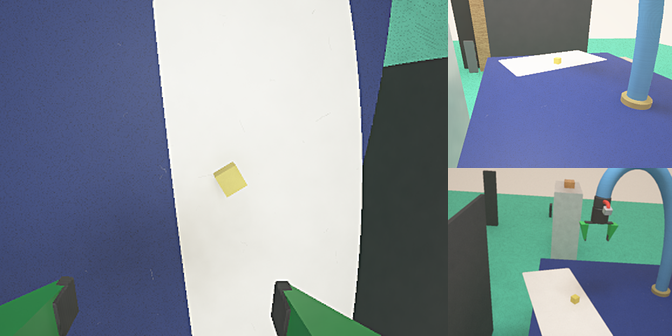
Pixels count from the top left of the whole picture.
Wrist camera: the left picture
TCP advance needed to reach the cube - 28 centimeters
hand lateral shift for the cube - right 5 centimeters
